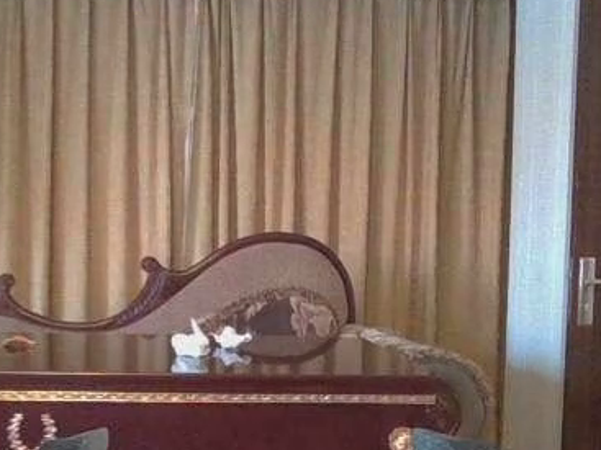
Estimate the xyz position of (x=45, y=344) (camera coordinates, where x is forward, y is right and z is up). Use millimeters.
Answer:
(1097, -459, -214)

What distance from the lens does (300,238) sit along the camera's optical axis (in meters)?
2.575

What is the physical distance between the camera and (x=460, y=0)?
3334mm

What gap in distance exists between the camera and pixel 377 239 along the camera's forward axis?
10.494ft

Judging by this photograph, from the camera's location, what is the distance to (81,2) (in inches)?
117.25

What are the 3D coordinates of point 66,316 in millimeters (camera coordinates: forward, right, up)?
(2873, -1092, -425)

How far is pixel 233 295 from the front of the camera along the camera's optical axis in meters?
2.418

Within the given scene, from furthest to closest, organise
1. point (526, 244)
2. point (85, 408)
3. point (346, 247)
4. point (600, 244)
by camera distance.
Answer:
point (346, 247), point (526, 244), point (600, 244), point (85, 408)

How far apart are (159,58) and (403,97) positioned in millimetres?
1185

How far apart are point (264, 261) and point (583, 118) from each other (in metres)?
1.231

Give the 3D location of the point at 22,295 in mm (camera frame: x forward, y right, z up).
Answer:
(2836, -1289, -322)

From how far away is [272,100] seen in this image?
3.143m

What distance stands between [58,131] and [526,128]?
6.714ft

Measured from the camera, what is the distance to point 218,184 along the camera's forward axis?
3.040 metres

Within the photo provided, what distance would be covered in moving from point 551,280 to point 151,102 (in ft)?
6.161

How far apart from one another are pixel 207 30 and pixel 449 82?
1201 millimetres

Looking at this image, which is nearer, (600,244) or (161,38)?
(600,244)

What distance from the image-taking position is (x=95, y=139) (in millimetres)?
2952

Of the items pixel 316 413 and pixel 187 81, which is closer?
pixel 316 413

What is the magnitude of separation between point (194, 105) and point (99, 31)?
0.551 meters

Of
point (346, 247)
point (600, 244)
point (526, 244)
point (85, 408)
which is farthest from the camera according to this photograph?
point (346, 247)

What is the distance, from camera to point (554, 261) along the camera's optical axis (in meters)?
2.481
